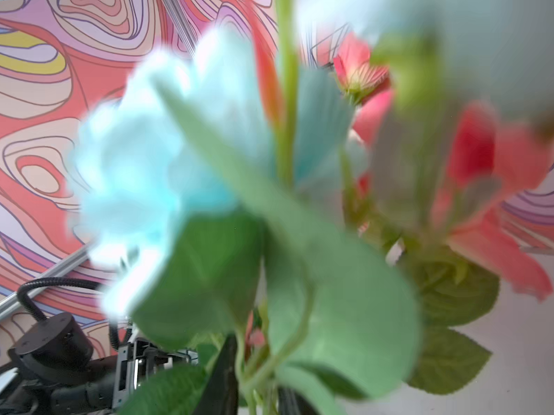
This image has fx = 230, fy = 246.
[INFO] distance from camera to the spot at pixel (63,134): 573 millimetres.
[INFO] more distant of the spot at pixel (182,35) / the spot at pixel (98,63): The spot at pixel (182,35).
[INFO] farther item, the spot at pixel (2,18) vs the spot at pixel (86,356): The spot at pixel (2,18).
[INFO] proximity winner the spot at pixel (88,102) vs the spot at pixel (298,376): The spot at pixel (298,376).
